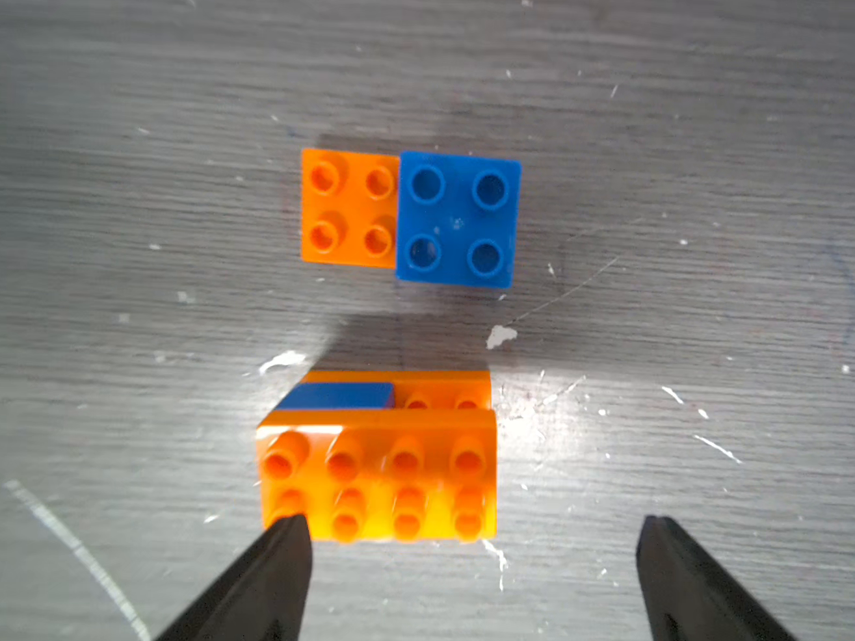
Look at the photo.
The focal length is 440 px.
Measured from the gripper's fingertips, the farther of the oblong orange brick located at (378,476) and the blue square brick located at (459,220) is the blue square brick.
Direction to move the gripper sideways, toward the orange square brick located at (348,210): left.
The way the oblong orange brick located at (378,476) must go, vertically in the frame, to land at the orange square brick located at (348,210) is up.
